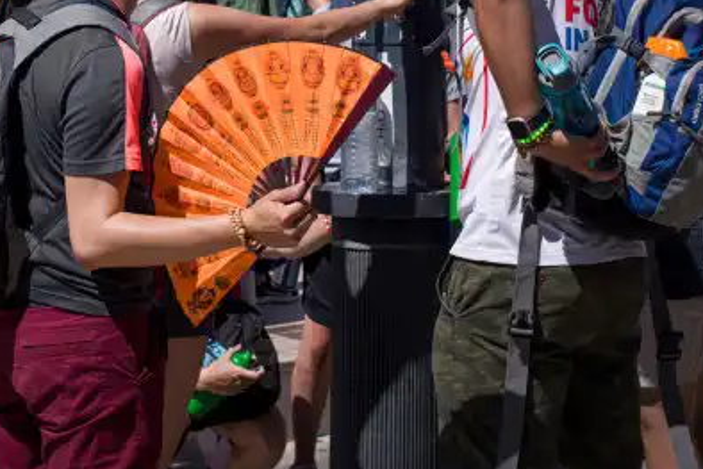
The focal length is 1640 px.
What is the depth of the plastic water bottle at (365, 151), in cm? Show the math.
Edge pixels: (381, 96), (381, 194)
Real size ~ 30.2 cm
Apparent size = 194 - 96 = 98 px
Distance = focal length * real size / apparent size = 1640 * 30.2 / 98 = 505.4 cm
